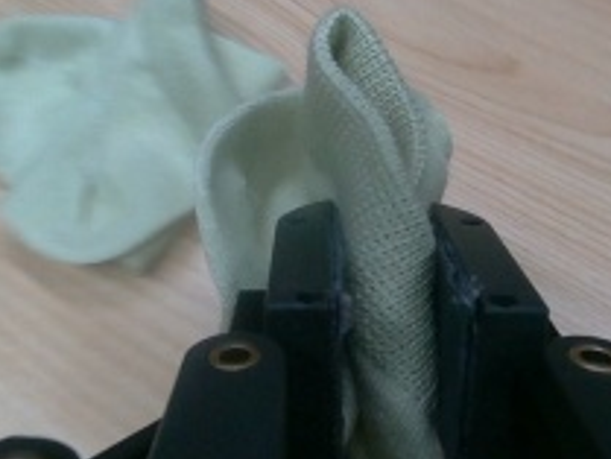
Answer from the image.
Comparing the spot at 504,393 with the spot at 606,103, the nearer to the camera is the spot at 504,393.
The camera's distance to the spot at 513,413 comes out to 0.07 m.
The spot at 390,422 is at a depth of 0.08 m.
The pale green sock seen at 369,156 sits 0.08 m from the camera.
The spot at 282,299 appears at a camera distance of 0.06 m.
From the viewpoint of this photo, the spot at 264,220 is 0.09 m away.
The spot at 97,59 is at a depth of 0.20 m.
